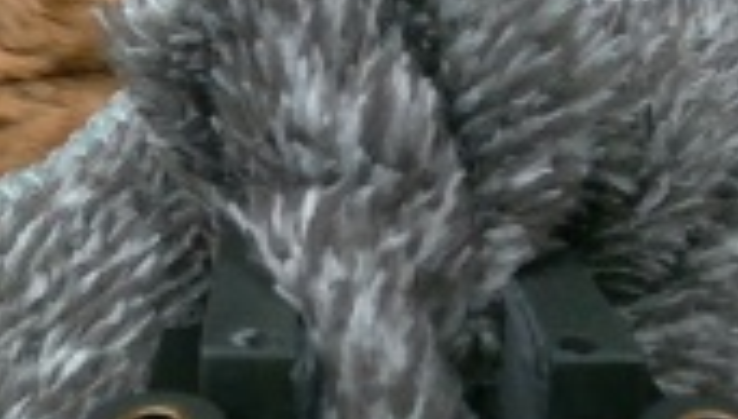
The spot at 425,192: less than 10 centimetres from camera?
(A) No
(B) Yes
(B)
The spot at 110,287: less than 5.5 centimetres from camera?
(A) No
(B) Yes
(A)
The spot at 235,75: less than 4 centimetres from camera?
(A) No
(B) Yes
(A)
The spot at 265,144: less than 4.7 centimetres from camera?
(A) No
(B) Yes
(A)
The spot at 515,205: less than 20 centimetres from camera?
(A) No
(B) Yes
(B)
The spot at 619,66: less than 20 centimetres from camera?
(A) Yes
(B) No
(A)
